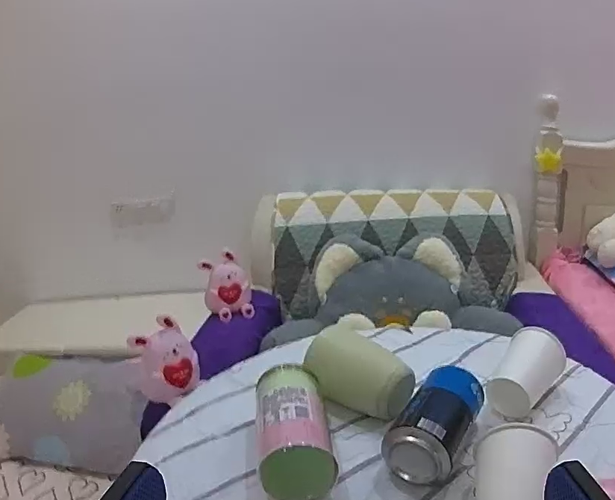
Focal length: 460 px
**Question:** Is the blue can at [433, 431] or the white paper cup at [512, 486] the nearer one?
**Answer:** The closer one is the white paper cup.

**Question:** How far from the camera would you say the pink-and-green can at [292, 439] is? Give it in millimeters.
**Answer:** Its depth is about 343 mm.

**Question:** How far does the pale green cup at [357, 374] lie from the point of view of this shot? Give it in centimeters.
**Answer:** 45.4 cm, roughly.

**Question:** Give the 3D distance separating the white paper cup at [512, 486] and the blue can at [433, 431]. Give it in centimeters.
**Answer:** 8.7 cm

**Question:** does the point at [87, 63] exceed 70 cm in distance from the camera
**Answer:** yes

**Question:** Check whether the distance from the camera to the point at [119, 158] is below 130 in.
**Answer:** yes

